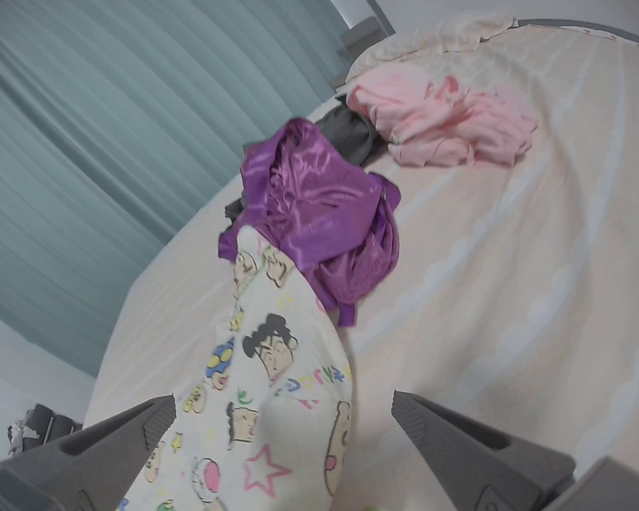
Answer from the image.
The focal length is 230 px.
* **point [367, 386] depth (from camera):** 140 millimetres.
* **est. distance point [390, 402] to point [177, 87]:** 1495 millimetres.
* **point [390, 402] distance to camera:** 126 millimetres.
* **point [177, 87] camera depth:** 943 millimetres.
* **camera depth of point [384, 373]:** 141 millimetres.
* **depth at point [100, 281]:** 1115 millimetres.
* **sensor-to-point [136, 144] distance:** 952 millimetres.
